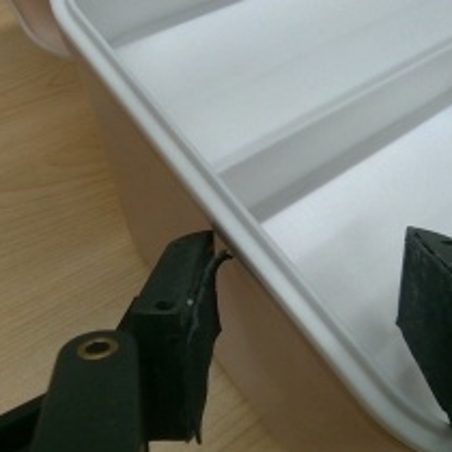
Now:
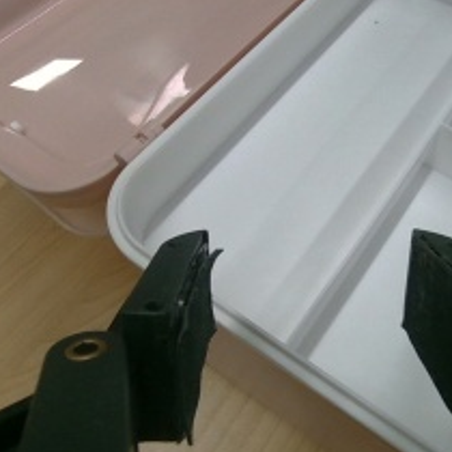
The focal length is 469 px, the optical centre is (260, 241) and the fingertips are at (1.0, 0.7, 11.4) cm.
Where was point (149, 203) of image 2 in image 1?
[121, 17]
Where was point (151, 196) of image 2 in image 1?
[123, 11]
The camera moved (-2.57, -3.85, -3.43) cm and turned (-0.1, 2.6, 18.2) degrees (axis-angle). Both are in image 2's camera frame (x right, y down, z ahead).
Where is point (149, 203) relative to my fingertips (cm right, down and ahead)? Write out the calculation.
Same point in image 1: (121, 17)
Lens distortion: small
With the camera's turn undone = (121, 17) rotated by (0.1, -2.6, -18.2) degrees = (33, 71)
Shift in y = 71 - 203 = -132 px
Pixels from centre = 71 - 241 = -170 px
Depth = (focal length * move down - pixels from centre * move ahead) / shift = (469 * (-3.85) - (-170) * (-3.43)) / (-132) = (-1805.65 - 583.1) / (-132) = -2388.75 / (-132) = 18.1 cm
Right of the camera = (x - centre x) * depth / focal length = (149 - 260) * 18.1 / 469 = -4.3 cm
Down from the camera = (y - centre y) * depth / focal length = (203 - 241) * 18.1 / 469 = -1.5 cm
From the fingertips = (right, down, depth) - fingertips = (-4.3, -1.5, 18.1) - (1.0, 0.7, 11.4) = (-5.3, -2.2, 6.7) cm
Would closing now pinch that exact spot? no
